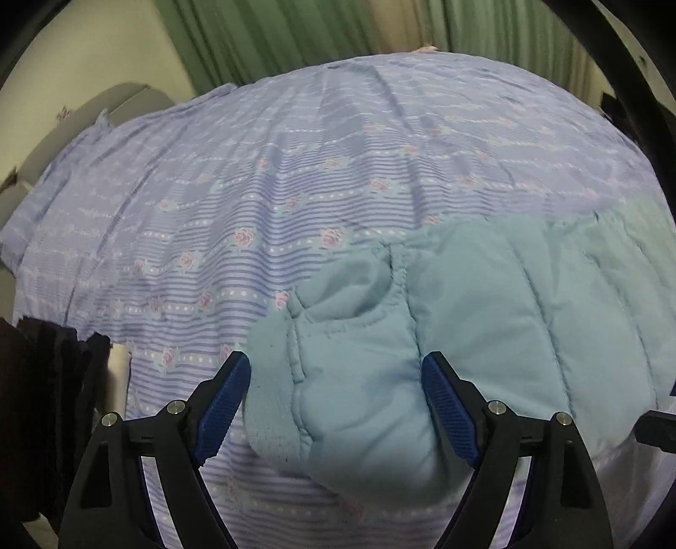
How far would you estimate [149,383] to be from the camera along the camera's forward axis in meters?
0.181

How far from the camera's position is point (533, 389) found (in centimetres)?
8.6

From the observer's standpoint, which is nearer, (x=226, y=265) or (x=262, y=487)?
(x=262, y=487)

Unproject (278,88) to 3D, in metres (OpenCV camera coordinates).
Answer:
(-0.160, -0.568, 0.575)

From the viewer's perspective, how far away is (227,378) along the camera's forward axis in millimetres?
90

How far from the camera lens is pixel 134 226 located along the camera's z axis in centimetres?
31.7

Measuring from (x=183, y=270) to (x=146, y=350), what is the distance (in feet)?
0.298

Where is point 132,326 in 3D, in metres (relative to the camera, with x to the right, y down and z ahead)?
(-0.221, 0.043, 0.220)

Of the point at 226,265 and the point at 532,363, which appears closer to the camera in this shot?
the point at 532,363

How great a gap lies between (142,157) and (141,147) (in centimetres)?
5.7

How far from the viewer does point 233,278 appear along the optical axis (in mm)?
203

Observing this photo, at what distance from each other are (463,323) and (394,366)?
0.040 meters

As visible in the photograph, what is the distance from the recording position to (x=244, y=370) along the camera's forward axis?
0.107 meters

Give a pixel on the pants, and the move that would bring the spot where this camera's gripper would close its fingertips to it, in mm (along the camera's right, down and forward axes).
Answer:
(486, 338), offset (72, -10, -25)

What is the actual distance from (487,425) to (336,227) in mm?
184

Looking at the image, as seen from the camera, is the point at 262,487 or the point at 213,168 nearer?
the point at 262,487

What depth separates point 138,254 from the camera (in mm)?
270

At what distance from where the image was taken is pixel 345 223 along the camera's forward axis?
0.704 feet
